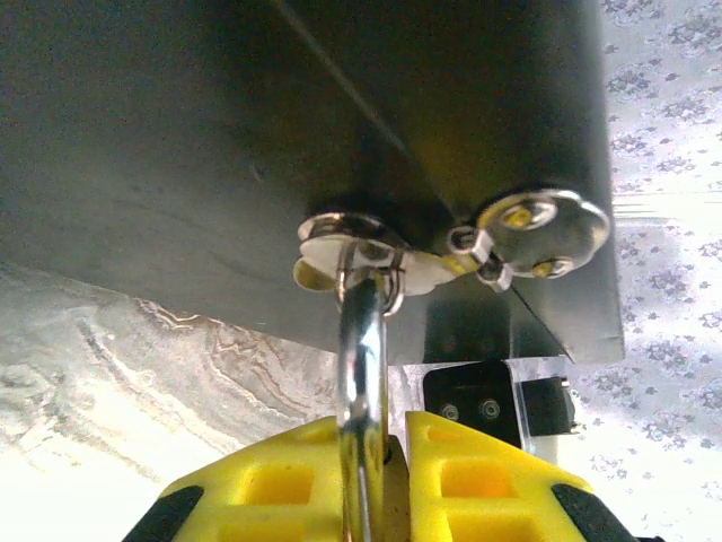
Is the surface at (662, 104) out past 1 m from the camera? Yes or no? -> no
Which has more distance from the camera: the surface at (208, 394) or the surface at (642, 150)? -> The surface at (642, 150).
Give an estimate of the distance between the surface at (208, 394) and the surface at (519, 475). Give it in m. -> My estimate is 0.11 m.
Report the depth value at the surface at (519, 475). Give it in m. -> Roughly 0.07 m.
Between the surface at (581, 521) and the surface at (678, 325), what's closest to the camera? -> The surface at (581, 521) is closer.
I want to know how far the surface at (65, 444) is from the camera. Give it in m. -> About 0.11 m.
